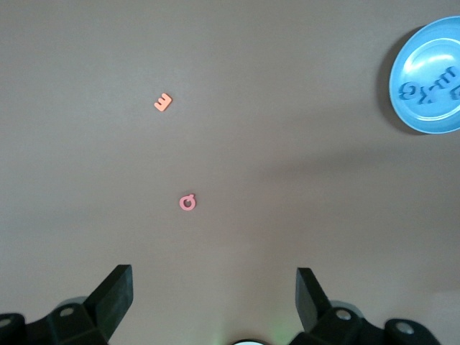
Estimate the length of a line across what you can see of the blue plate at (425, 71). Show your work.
Actual span ≈ 18.3 cm
Opposite edges: (424, 26), (424, 132)
Span in pixels = 132 − 26 = 106 px
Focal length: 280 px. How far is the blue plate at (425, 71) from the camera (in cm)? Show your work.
Distance from the camera = focal length × actual span ÷ span in pixels = 280 × 18.3 ÷ 106 = 48.3 cm
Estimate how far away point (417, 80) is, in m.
0.514
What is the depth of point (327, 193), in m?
0.579
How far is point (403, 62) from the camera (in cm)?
50.4
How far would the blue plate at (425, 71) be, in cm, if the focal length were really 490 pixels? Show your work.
Distance from the camera = focal length × actual span ÷ span in pixels = 490 × 18.3 ÷ 106 = 84.6 cm
